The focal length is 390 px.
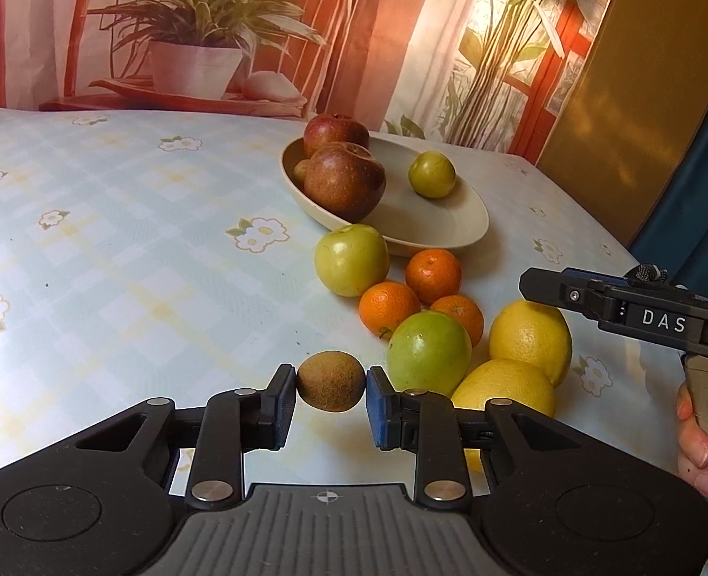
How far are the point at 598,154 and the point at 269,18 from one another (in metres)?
0.719

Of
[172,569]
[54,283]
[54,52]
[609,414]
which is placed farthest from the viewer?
[54,52]

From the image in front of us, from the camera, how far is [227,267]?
0.249m

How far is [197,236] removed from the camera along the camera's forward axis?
0.262m

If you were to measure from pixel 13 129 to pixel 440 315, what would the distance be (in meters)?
0.492

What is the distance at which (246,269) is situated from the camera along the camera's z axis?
9.98 inches

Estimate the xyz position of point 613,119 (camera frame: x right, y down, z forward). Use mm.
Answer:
(569, -354, 657)

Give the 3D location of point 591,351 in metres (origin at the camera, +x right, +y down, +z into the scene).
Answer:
(0.210, 0.057, 0.299)

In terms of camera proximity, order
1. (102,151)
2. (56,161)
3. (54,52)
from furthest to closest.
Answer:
(54,52)
(102,151)
(56,161)

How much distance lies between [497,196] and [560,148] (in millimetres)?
440

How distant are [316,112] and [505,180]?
12.48 inches

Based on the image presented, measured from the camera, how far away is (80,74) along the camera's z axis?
42.4 cm

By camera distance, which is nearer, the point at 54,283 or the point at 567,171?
the point at 54,283

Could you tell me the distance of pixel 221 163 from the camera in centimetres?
34.5

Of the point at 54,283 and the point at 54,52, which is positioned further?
the point at 54,52

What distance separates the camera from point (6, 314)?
165 mm

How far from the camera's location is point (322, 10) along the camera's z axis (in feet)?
1.545

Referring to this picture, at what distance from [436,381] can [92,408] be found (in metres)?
0.173

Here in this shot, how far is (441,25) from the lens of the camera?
537 mm

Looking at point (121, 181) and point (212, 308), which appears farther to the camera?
point (121, 181)

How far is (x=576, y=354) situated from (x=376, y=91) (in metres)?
0.520

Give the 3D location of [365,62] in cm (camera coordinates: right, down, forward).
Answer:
(2.3, -35.9, 55.9)

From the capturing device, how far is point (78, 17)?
1.169ft
